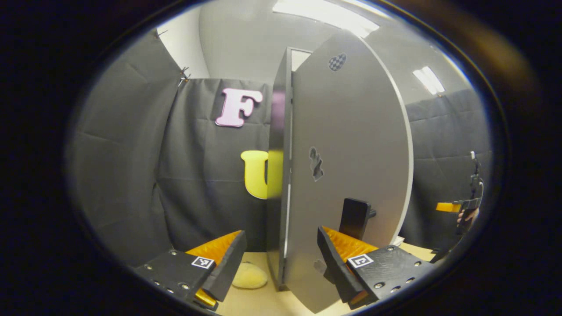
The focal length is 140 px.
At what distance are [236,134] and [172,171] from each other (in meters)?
0.475

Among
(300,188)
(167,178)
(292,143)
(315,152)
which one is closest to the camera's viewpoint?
(315,152)

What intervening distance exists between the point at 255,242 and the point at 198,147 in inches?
30.04

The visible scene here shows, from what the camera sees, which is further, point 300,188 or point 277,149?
point 277,149

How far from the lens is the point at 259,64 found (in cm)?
181.4

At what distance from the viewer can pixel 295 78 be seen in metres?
0.332

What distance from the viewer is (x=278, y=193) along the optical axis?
1.189 feet

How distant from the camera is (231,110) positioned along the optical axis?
82.5 cm

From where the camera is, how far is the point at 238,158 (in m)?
0.804

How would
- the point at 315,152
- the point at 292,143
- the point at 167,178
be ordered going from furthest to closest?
the point at 167,178 > the point at 292,143 > the point at 315,152

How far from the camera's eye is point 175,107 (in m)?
0.678

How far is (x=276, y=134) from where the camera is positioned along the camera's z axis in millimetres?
418

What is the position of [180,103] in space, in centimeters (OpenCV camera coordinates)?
(-66.9, -43.7, 69.7)

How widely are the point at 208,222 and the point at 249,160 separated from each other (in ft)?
1.638

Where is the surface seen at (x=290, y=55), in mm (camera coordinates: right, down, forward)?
(36, -402, 344)

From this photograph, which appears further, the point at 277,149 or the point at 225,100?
the point at 225,100

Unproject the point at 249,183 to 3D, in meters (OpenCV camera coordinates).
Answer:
(-0.180, 0.151, 0.796)

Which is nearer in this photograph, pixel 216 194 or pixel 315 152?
pixel 315 152

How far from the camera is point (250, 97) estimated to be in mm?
879

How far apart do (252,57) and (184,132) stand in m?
1.907

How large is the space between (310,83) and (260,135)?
63.9 cm

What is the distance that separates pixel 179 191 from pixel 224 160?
34.7cm

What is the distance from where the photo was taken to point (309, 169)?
0.260 meters
